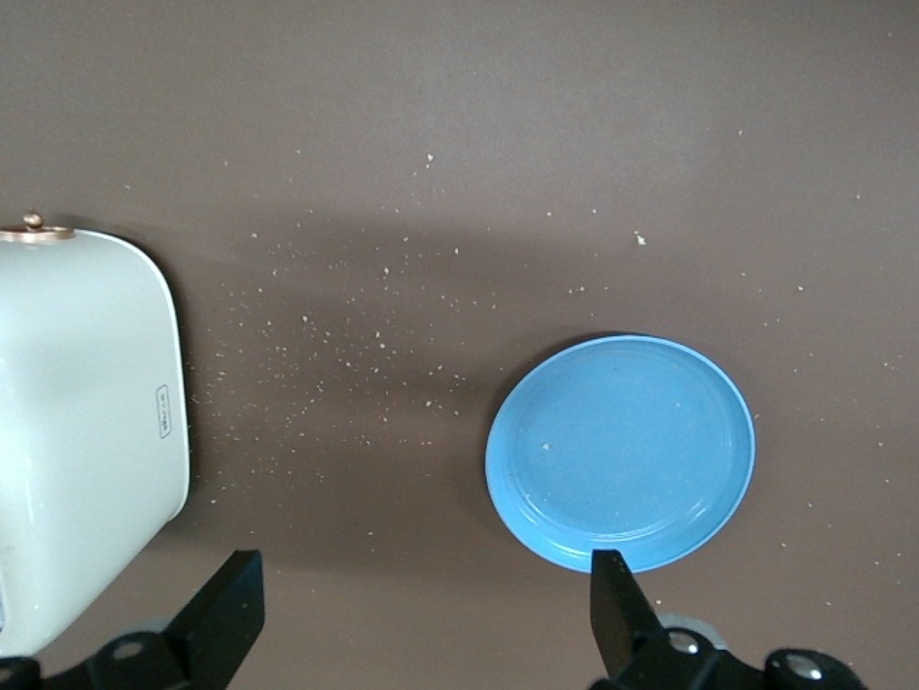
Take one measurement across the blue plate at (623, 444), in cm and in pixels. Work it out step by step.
Actual size ≈ 19.7 cm
Edges: (487, 453), (754, 453)
Size in the image = 754 - 487 = 267 px
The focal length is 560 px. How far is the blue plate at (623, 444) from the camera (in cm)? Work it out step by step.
Depth = focal length × actual size / size in the image = 560 × 19.7 / 267 = 41.3 cm
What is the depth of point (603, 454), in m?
0.43
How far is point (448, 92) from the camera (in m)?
0.36
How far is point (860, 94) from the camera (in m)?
0.35
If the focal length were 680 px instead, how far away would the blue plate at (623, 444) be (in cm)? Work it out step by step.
Depth = focal length × actual size / size in the image = 680 × 19.7 / 267 = 50.2 cm
